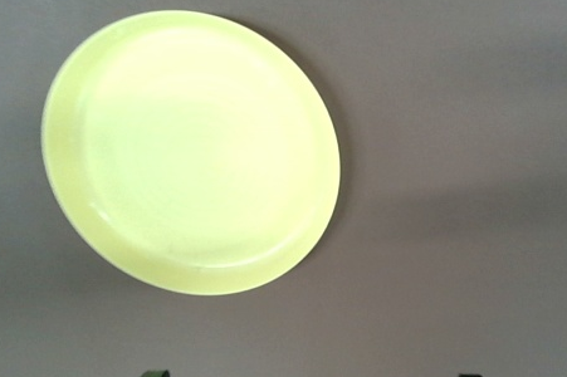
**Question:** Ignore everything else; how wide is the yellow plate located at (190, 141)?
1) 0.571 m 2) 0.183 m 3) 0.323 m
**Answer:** 2) 0.183 m

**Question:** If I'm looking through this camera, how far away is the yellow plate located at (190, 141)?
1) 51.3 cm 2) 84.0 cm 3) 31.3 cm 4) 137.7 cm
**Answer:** 3) 31.3 cm

